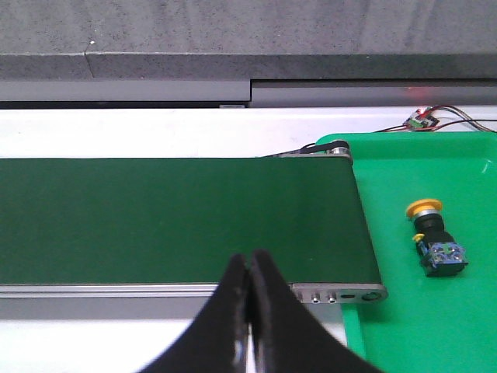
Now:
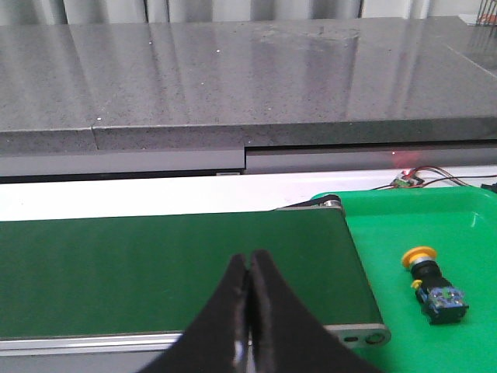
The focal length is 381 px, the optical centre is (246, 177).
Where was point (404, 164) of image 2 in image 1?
[420, 101]
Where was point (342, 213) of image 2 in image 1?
[349, 161]
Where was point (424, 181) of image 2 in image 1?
[439, 122]
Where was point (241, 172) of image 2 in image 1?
[246, 105]
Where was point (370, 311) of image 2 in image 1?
[369, 271]
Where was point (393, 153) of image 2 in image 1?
[410, 89]
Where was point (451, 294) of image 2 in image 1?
[452, 249]
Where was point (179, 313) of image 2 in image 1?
[180, 264]
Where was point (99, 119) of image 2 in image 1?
[92, 42]
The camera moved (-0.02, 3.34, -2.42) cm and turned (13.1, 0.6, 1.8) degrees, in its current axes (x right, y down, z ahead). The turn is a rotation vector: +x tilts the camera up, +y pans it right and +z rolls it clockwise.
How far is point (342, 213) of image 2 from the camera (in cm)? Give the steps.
Same point in image 1: (349, 161)
Lens distortion: small
Corrected for the turn = (349, 161) rotated by (-13.1, -0.6, -1.8) degrees = (347, 246)
Shift in y = 246 - 213 = 33 px
Pixels from centre = 246 - 177 = 69 px
Depth = (focal length * move down - pixels from centre * move ahead) / shift = (381 * 3.34 - 69 * (-2.42)) / 33 = (1272.54 - (-166.98)) / 33 = 1439.52 / 33 = 43.6 cm
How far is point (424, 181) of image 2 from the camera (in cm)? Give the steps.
Same point in image 1: (439, 122)
Lens distortion: small
Corrected for the turn = (439, 122) rotated by (-13.1, -0.6, -1.8) degrees = (432, 204)
Shift in y = 204 - 181 = 23 px
Pixels from centre = 204 - 177 = 27 px
Depth = (focal length * move down - pixels from centre * move ahead) / shift = (381 * 3.34 - 27 * (-2.42)) / 23 = (1272.54 - (-65.34)) / 23 = 1337.88 / 23 = 58.2 cm
